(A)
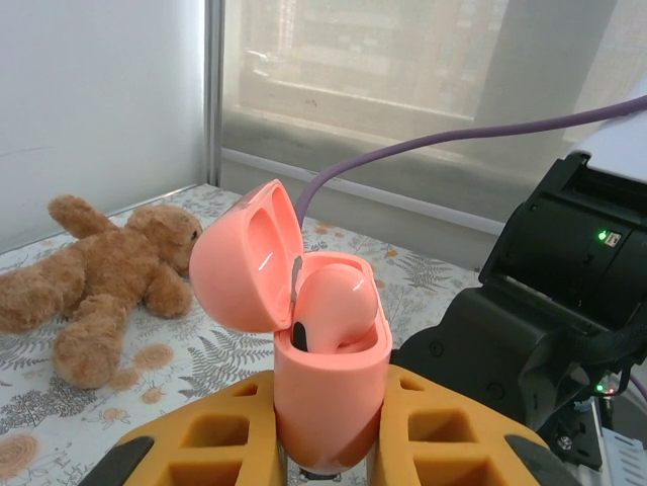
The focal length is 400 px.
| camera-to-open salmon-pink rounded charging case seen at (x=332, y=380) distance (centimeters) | 7 |
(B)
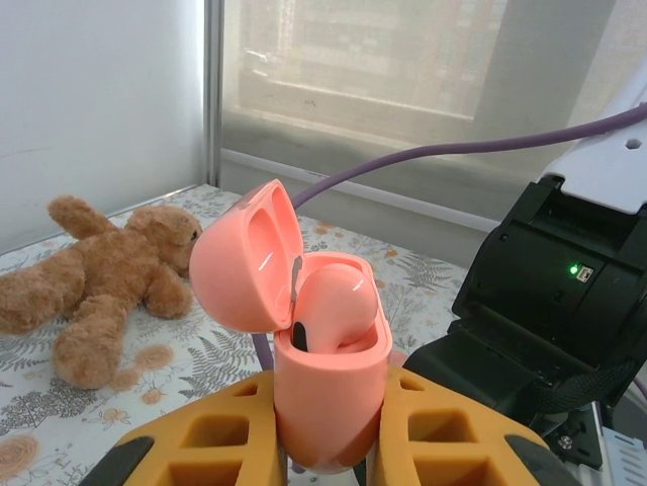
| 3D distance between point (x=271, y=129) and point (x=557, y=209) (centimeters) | 82 |
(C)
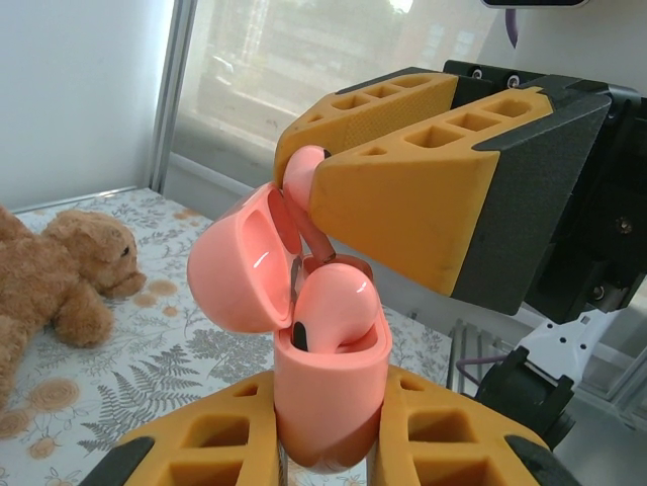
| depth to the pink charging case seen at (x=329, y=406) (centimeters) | 6 |
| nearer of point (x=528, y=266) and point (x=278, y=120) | point (x=528, y=266) |
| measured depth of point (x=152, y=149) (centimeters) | 89 |
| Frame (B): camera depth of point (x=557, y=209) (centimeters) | 20 |
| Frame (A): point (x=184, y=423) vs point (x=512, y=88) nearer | point (x=184, y=423) |
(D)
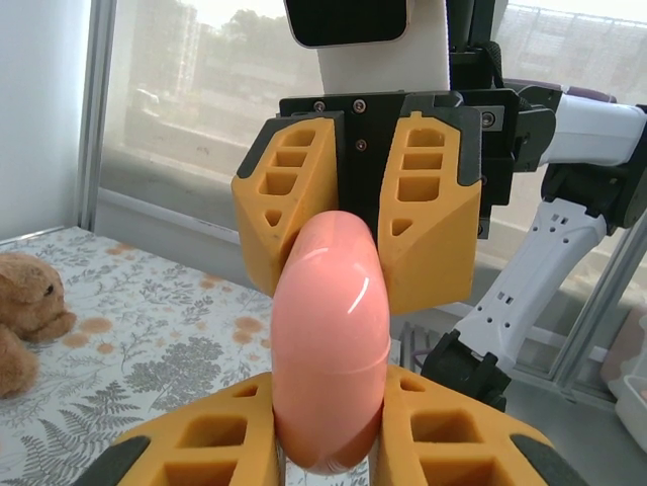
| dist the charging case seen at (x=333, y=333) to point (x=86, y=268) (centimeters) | 74 |
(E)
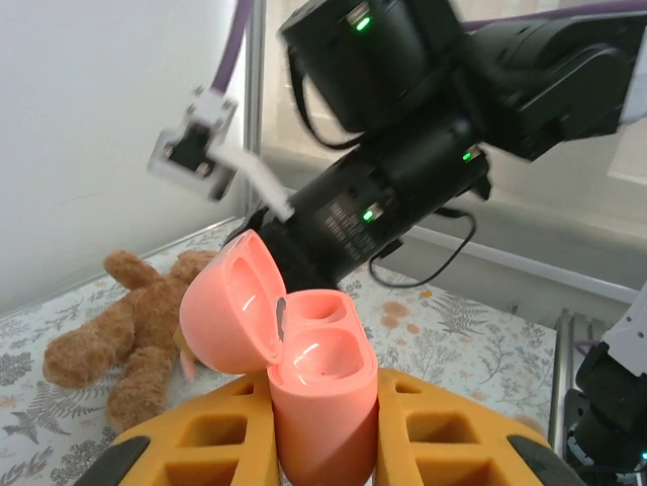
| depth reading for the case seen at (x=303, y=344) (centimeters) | 8 |
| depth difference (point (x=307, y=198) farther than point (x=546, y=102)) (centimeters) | 4 |
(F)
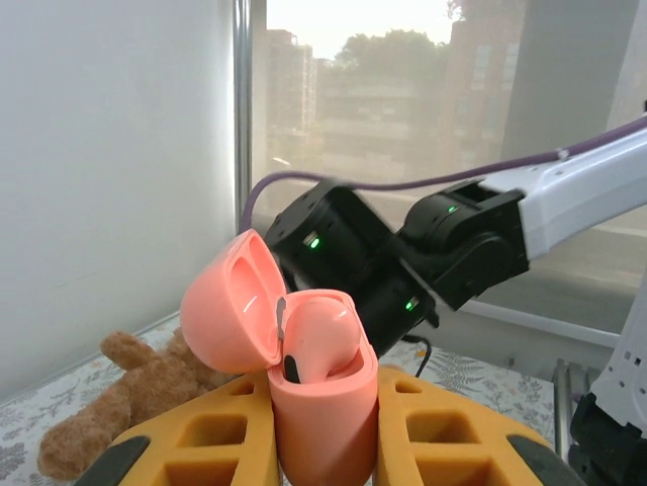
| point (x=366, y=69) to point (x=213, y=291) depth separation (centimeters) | 76 |
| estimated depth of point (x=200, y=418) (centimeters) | 7 |
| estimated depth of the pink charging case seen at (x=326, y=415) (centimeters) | 7 |
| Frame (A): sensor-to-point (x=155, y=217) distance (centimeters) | 54 |
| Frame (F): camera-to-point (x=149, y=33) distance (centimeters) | 73 |
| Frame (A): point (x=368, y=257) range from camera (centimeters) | 72 |
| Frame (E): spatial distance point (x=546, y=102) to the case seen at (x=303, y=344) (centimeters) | 17 |
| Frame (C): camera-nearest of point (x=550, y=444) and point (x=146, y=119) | point (x=550, y=444) |
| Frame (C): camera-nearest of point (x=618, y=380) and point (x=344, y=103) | point (x=344, y=103) |
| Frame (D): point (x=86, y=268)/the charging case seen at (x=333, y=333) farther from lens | point (x=86, y=268) |
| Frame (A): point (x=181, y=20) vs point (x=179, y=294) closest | point (x=179, y=294) |
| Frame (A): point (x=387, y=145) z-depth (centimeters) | 84 |
